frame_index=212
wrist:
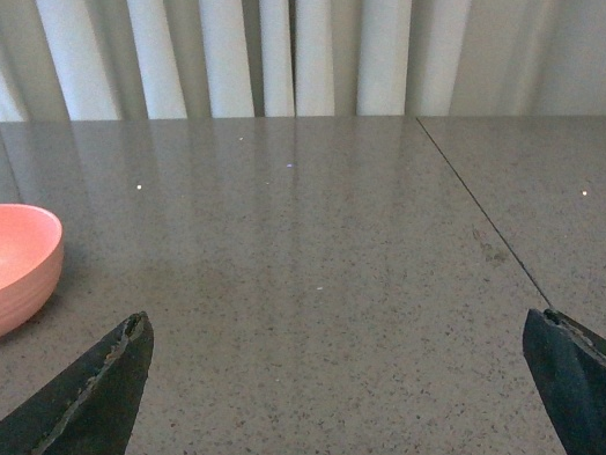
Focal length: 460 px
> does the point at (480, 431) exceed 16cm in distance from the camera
yes
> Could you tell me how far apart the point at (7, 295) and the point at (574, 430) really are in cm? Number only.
31.4
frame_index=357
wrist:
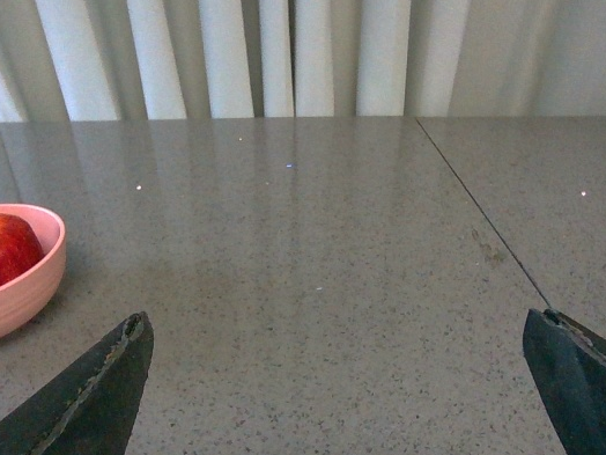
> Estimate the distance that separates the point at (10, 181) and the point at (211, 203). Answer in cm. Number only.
27.0
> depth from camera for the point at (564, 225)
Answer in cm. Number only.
46.3
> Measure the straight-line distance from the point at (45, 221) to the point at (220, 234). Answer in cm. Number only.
15.4
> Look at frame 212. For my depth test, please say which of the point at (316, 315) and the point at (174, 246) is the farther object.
point at (174, 246)
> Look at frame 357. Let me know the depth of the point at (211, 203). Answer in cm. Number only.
50.3
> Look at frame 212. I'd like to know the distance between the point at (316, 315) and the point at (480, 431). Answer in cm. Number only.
13.2
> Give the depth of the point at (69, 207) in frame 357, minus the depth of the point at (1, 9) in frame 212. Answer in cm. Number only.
-16.0
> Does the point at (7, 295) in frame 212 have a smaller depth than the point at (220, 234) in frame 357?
yes
